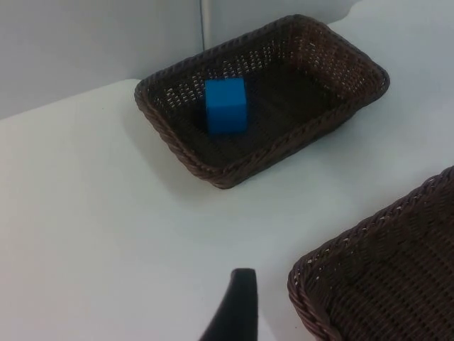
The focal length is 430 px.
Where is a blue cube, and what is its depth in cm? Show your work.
Location: (225, 94)
Edges: (224, 79), (228, 133)
Size in the image = sqrt((228 - 224)**2 + (133 - 79)**2) = 54 px
Physical size ~ 6.7 cm
Distance = focal length * physical size / size in the image = 430 * 6.7 / 54 = 53.4 cm
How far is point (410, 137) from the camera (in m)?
0.590
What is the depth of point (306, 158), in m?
0.571
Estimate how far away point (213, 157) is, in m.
0.551
